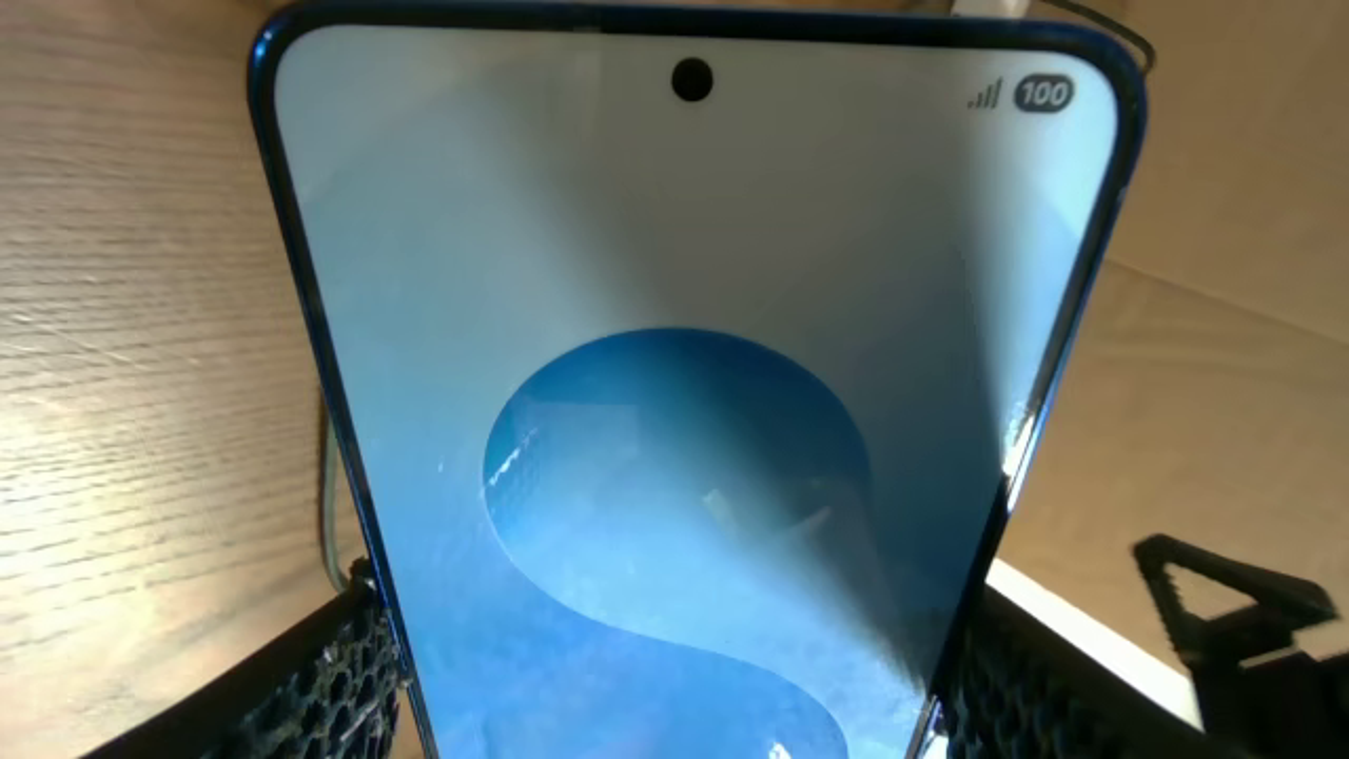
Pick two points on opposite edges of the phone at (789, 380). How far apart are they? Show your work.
Actual span ≈ 7.2 cm
Edges: (323, 380), (1054, 380)
Apparent span = 1054 - 323 = 731 px
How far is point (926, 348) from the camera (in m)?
0.07
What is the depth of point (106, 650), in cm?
22.4
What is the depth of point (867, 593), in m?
0.08
